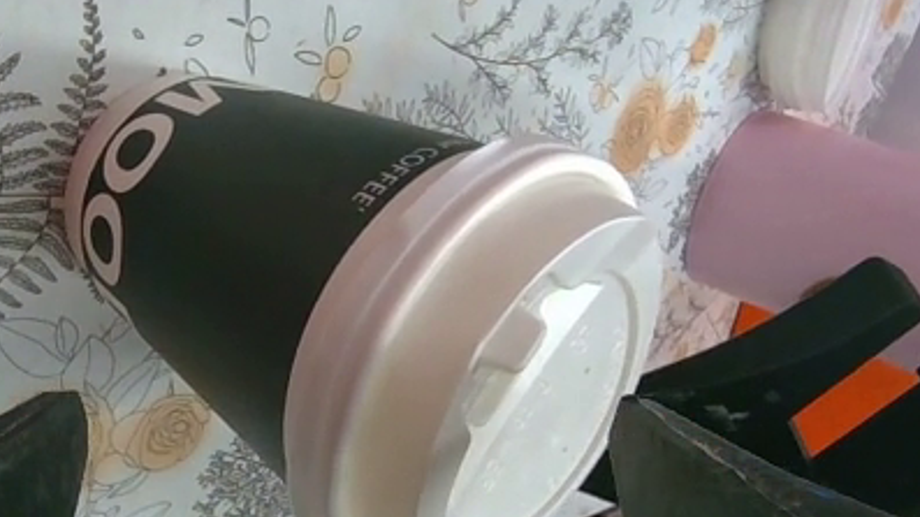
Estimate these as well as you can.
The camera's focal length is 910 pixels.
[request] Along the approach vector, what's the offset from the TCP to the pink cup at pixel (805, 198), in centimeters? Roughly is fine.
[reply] That'd be 25 cm.
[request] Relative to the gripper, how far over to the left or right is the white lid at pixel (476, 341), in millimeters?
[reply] Roughly 19 mm to the right.
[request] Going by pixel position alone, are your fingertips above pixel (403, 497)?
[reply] Yes.
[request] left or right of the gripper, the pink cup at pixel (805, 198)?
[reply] Going by the photo, right.
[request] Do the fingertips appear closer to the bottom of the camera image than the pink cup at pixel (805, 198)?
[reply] Yes.
